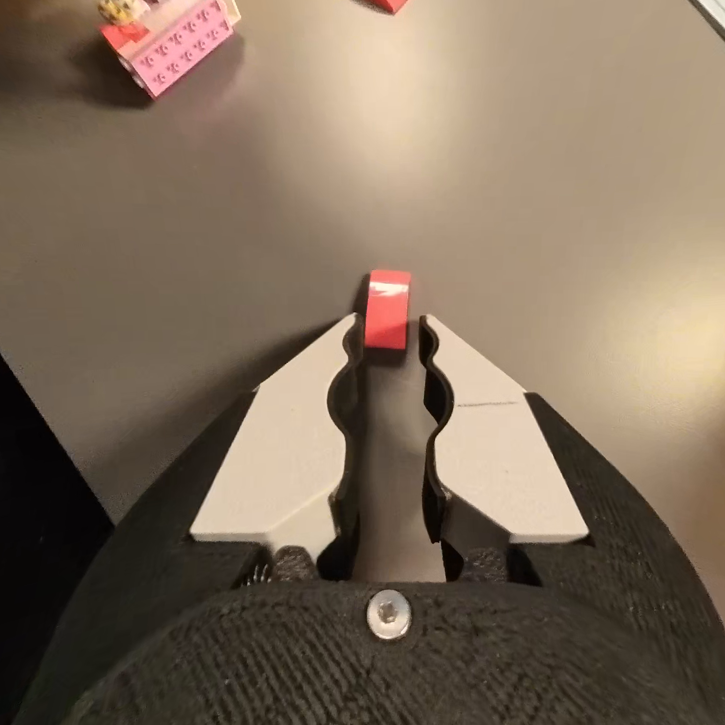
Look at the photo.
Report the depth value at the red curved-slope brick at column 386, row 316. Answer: 5.9 inches.
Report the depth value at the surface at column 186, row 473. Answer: 3.1 inches.
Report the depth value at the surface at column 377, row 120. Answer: 6.7 inches.
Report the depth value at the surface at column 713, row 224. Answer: 5.7 inches.
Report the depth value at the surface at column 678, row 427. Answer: 5.4 inches.
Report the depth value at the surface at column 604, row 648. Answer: 1.8 inches.
